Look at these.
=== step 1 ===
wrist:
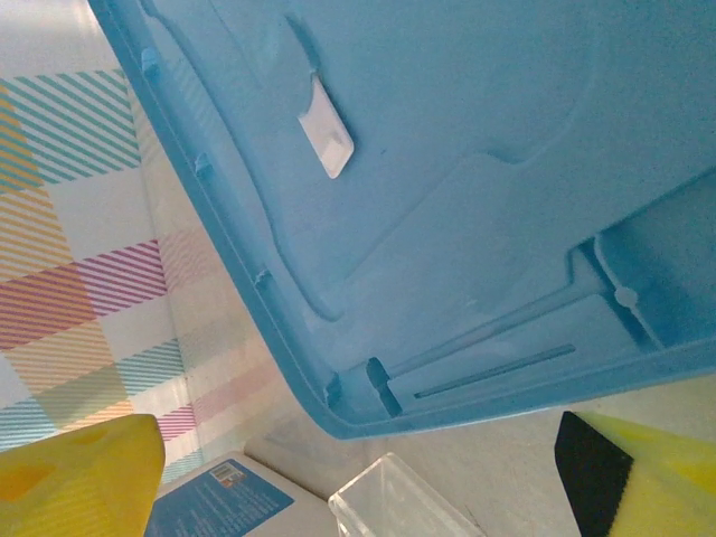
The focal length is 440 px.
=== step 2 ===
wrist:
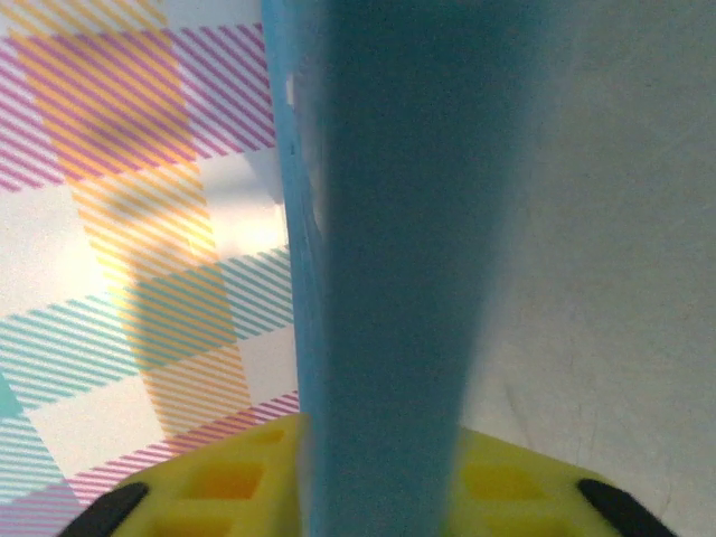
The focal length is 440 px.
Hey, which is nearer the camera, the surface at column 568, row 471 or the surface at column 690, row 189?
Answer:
the surface at column 568, row 471
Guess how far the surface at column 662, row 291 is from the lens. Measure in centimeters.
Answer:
~12.4cm
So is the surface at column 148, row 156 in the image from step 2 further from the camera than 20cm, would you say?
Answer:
yes
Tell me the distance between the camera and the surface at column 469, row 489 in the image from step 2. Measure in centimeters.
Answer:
~7.1cm
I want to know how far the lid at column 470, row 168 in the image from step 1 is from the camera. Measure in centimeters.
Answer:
~10.6cm
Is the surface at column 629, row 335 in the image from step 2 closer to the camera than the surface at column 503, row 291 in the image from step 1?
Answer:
no
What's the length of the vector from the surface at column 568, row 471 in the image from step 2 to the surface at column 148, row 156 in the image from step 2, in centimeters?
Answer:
~32.5cm
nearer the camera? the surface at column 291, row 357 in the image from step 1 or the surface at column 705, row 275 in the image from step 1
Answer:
the surface at column 705, row 275 in the image from step 1
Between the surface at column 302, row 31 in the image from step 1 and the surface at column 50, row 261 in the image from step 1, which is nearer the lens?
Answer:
the surface at column 302, row 31 in the image from step 1
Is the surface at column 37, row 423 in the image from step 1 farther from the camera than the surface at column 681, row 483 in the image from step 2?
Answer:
yes
